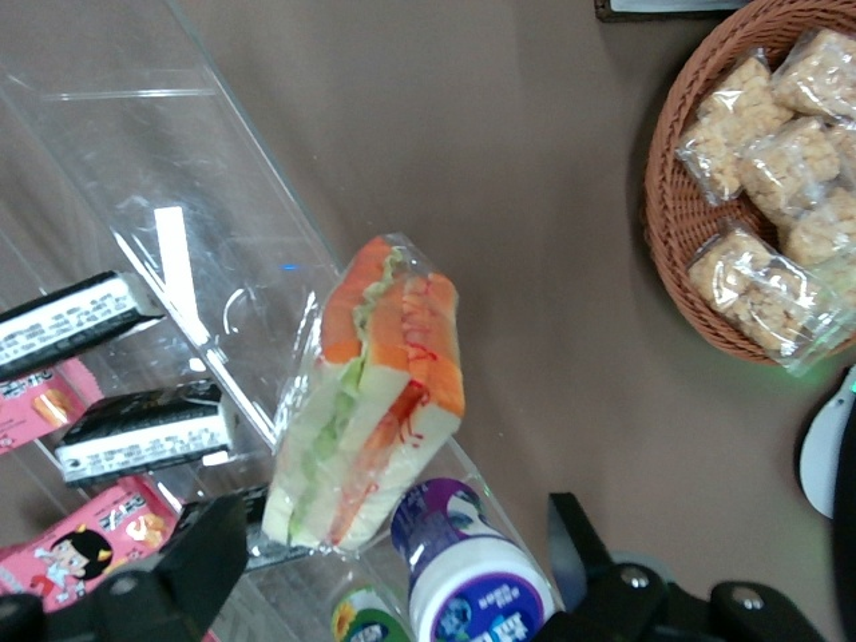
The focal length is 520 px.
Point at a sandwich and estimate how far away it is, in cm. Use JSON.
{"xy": [381, 407], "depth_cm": 15.4}
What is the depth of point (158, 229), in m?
0.230
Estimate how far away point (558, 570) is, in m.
0.125
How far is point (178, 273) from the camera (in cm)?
23.5
